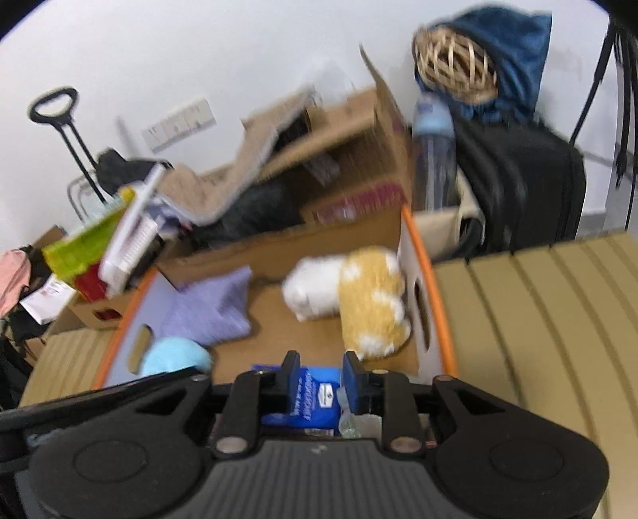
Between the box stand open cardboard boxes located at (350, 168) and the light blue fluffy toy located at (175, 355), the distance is 14 inches.
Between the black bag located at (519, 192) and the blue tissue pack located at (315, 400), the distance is 12 inches.
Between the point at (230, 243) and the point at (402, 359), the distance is 11 inches.
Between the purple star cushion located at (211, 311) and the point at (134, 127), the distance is 33 inches.
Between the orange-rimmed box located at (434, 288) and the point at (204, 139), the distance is 33 inches.
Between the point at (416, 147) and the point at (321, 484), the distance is 18 inches.
